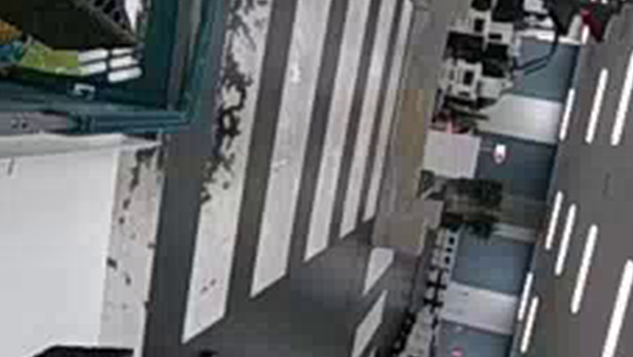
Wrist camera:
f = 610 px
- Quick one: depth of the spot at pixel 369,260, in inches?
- About 265.3 inches.
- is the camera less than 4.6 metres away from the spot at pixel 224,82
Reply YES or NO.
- YES
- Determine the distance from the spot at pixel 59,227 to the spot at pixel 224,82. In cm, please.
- Around 199.4 centimetres.
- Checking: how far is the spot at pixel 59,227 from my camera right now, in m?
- The spot at pixel 59,227 sits about 0.554 metres away.
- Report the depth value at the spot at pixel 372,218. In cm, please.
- 644.8 centimetres from the camera.
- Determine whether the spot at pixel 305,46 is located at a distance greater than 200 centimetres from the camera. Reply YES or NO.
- YES
